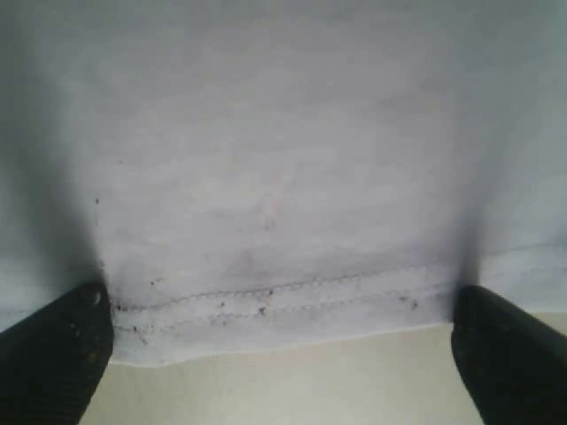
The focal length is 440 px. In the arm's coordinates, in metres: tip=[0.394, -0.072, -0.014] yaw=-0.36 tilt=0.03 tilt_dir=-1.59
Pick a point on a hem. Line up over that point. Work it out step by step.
Hem: at (284, 297)
Going straight down, the gripper lands at: (280, 312)
Error right in the image: about 0.001 m
Error up in the image: about 0.004 m
Image right, in the arm's axes = (cos(yaw), sin(yaw)) = (cos(-0.36), sin(-0.36)) = (0.936, -0.352)
Image up, in the arm's axes = (-sin(yaw), cos(yaw)) = (0.352, 0.936)
Move = error right * image right + error up * image up = 0.001 * (0.936, -0.352) + 0.004 * (0.352, 0.936) = (0.002, 0.003) m
New position = tip + move = (0.394, -0.072) + (0.002, 0.003) = (0.396, -0.069) m
Length of the move = sqrt(0.002^2 + 0.003^2) = 0.004 m
Lined up before moving (within 0.02 m)? 0.004 < 0.02, so yes
